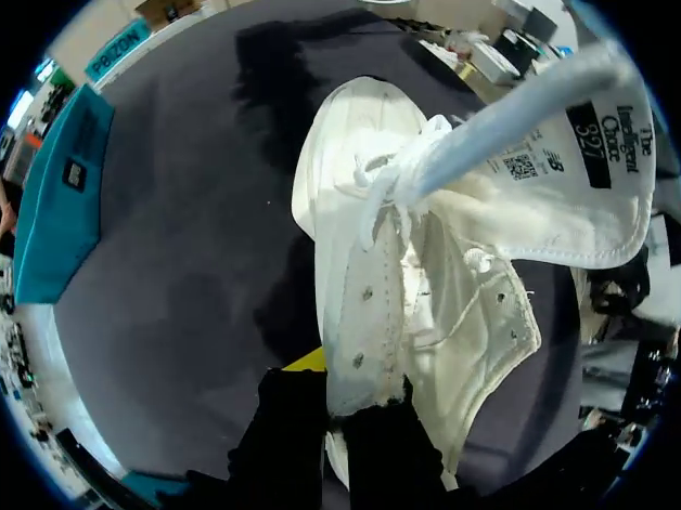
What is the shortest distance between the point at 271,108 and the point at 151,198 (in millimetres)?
194

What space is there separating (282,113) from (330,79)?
0.089 m

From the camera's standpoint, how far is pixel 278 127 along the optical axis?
232 millimetres

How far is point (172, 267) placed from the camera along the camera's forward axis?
0.673 ft

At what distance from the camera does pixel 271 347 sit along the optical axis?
0.199m

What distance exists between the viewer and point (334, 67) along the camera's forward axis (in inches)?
9.89

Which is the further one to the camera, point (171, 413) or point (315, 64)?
point (315, 64)

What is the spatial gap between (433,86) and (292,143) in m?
0.232

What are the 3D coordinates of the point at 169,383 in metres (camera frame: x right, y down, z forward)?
(-0.205, 0.155, 0.185)

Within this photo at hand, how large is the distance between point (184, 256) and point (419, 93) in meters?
0.361

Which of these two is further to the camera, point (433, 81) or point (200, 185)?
point (433, 81)

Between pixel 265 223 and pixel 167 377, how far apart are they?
0.733 feet

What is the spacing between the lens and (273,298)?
8.09 inches

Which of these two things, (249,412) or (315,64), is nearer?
(249,412)

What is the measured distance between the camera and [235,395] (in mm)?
189

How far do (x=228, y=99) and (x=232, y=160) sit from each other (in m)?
0.120

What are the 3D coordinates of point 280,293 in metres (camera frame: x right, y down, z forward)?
(-0.056, 0.036, 0.206)

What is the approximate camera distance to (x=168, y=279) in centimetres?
20.3

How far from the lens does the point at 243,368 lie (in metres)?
0.194

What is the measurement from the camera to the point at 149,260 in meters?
0.205

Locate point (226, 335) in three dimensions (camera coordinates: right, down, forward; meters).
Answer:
(-0.114, 0.080, 0.198)
